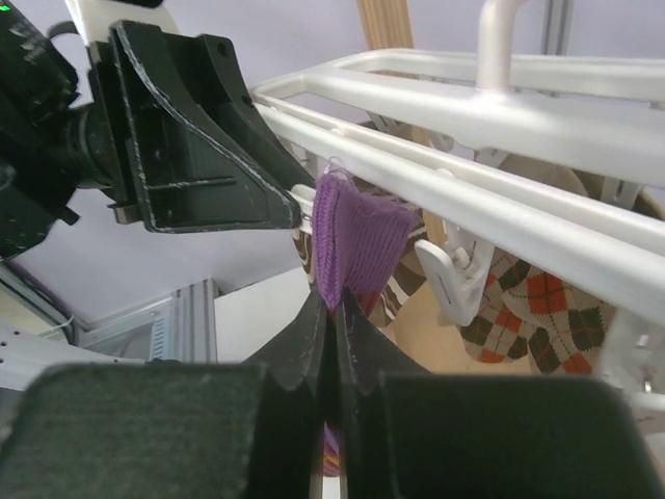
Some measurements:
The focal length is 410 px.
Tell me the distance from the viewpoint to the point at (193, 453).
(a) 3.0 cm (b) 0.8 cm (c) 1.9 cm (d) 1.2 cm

(a)

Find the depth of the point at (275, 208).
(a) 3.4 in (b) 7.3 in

(b)

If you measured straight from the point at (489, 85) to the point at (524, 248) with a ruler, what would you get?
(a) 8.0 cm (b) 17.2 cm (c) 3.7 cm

(a)

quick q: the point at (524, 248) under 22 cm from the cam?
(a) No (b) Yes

(b)

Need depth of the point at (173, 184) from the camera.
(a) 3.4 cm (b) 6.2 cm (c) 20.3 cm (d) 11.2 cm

(c)

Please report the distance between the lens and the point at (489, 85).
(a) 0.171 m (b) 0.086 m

(a)

